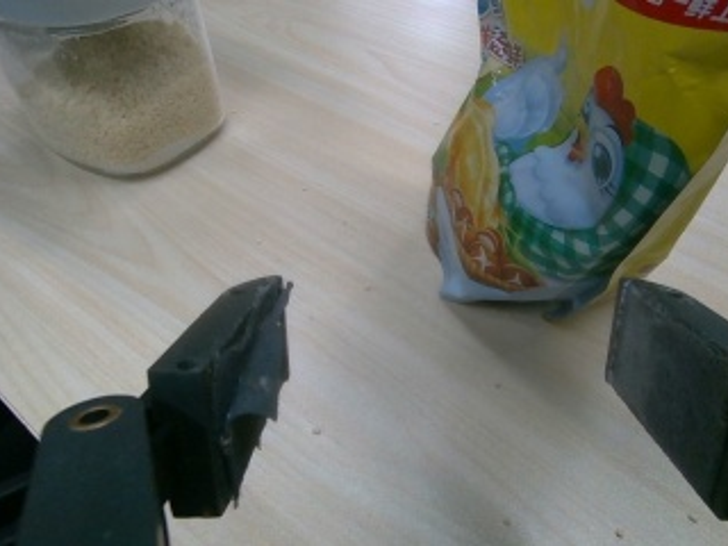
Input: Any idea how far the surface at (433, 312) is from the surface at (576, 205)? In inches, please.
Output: about 2.6 inches
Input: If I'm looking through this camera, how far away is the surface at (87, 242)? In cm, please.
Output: about 20.6 centimetres
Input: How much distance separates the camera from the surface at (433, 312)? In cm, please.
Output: about 17.6 centimetres
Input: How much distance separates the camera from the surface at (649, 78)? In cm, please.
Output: about 9.1 centimetres
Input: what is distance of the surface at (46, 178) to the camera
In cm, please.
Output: about 23.6 centimetres
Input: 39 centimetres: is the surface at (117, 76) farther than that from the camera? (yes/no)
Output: no
